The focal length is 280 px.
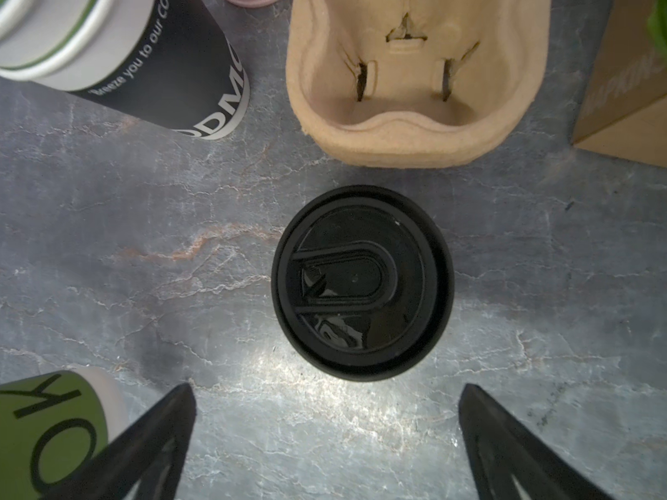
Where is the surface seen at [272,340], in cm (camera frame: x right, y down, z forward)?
(-4.3, 5.9, 20.0)

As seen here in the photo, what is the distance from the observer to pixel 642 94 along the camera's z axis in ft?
0.37

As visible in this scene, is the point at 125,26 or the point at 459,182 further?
the point at 459,182

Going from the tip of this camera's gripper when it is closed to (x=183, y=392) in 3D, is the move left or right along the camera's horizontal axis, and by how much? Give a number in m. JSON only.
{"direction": "left", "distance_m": 0.047}

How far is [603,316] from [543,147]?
0.305ft

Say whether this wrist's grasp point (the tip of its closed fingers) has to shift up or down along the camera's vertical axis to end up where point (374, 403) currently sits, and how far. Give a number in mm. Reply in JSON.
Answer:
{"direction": "down", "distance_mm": 45}

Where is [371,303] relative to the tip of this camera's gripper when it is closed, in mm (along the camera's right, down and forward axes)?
(20, -25, 30)

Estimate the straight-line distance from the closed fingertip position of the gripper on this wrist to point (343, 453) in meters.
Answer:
0.12

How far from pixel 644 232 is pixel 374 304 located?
6.03 inches

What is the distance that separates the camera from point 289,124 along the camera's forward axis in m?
0.19

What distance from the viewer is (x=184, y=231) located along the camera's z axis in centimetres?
21.2

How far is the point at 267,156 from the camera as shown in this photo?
197mm

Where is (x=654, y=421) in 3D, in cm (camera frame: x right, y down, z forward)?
(16.9, 8.4, 15.6)

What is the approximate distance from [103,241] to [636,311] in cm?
36.4

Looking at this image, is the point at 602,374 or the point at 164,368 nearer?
the point at 602,374

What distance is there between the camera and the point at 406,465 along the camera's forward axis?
0.18 metres

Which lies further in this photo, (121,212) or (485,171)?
(121,212)

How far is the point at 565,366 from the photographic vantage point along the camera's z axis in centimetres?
16.3

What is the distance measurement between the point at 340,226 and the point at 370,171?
0.06 metres

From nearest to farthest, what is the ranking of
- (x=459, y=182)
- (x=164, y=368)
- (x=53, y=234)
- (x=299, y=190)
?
(x=459, y=182)
(x=299, y=190)
(x=164, y=368)
(x=53, y=234)

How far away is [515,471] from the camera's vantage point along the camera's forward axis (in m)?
0.07

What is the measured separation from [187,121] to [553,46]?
21.6 cm

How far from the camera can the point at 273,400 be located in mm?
201

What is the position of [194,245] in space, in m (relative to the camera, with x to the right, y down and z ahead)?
(-0.106, -0.004, 0.211)

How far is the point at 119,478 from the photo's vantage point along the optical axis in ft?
0.23

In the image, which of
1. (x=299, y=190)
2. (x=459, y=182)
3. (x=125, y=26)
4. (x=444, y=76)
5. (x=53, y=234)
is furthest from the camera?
(x=53, y=234)

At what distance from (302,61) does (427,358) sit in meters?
0.17
